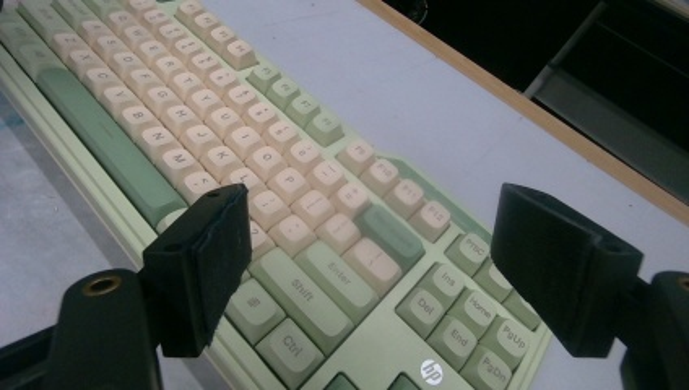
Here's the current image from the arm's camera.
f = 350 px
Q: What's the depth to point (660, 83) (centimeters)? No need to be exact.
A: about 123cm
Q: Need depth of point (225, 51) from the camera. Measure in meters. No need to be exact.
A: about 0.24m
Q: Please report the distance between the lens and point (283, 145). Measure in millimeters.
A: about 202mm
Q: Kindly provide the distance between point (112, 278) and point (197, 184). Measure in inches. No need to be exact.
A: about 4in
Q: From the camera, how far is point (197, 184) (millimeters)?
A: about 172mm
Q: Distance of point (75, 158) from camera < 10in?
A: yes
